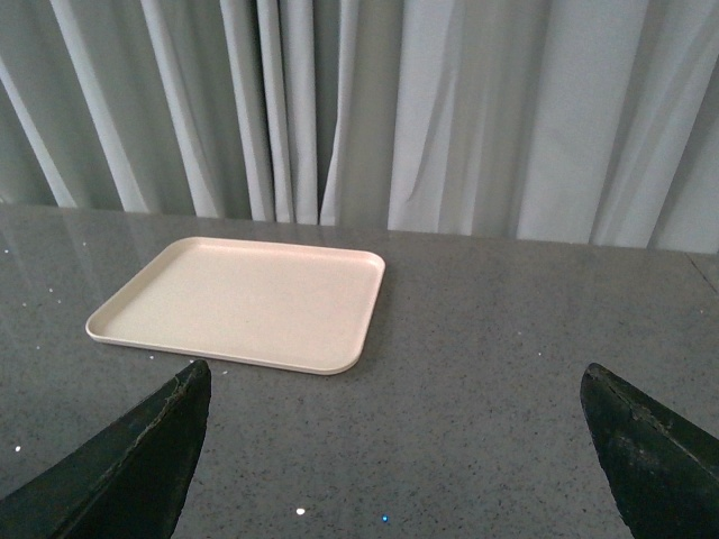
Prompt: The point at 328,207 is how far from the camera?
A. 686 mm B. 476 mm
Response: A

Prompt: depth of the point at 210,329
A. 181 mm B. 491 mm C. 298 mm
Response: B

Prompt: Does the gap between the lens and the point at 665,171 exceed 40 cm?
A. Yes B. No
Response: A

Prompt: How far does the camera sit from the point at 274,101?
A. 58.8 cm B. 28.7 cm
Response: A

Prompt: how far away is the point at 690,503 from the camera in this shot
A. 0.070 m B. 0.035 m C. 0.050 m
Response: A

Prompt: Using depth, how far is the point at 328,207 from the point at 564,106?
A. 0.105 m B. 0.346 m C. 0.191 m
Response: B

